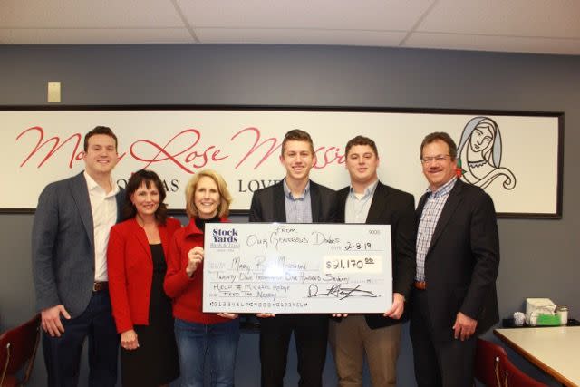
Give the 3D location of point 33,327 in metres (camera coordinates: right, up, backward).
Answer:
(-1.47, -0.77, -2.19)

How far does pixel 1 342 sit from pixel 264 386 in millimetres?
1343

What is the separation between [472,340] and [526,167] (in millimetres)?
1503

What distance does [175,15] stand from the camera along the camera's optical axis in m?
2.39

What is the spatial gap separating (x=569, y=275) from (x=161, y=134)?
3.25 meters

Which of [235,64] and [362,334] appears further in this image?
[235,64]

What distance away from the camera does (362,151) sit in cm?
220

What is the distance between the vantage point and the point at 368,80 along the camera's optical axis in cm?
287

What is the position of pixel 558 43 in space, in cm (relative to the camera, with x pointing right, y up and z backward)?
(193, 107, -274)

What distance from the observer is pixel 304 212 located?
222 cm

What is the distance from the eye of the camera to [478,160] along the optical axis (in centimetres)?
287

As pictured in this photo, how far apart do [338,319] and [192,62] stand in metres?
2.08

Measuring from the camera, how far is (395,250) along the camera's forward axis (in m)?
2.15

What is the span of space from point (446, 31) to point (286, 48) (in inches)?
43.9

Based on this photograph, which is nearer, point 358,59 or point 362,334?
point 362,334

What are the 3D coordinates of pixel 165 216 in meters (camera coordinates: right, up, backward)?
(-0.73, -0.13, -2.25)

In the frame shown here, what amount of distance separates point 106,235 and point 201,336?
83 cm

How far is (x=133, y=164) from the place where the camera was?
282 centimetres

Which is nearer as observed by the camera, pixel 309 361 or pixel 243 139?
pixel 309 361

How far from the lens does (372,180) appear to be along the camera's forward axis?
2.28 metres

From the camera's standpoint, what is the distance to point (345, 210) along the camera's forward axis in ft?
7.51
